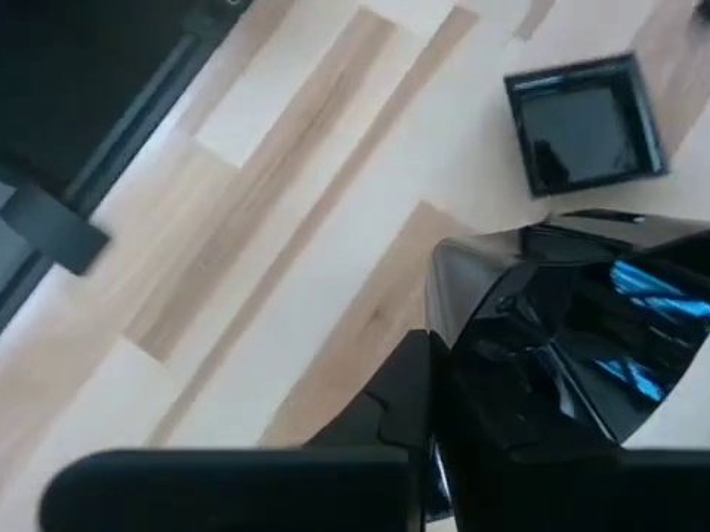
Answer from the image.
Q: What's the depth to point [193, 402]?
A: 233 millimeters
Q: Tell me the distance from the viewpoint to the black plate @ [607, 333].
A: 104 millimeters
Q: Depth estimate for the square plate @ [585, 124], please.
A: 220 millimeters
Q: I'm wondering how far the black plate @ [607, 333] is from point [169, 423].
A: 203 millimeters
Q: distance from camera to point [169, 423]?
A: 233 millimeters
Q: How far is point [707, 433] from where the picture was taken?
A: 195 millimeters
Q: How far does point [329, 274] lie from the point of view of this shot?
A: 235 millimeters
